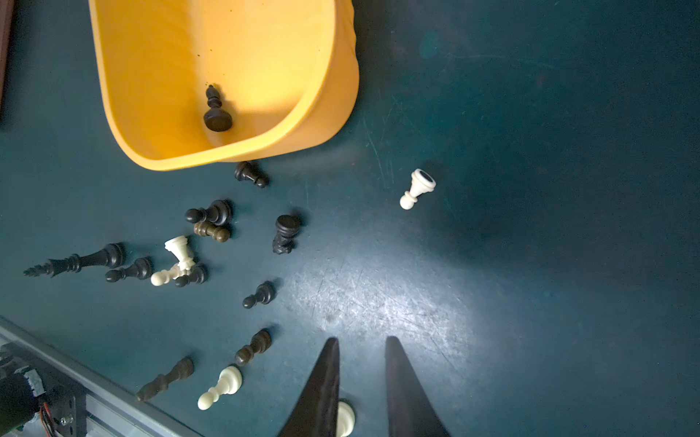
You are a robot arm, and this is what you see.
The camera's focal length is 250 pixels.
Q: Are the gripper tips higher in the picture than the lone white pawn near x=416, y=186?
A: No
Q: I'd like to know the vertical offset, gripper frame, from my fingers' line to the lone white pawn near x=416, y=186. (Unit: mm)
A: Up by 34 mm
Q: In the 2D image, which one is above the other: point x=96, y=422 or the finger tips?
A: The finger tips
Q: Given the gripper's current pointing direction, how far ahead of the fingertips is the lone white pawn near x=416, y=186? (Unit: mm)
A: 83 mm
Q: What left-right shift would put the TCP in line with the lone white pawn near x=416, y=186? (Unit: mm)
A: Right by 38 mm
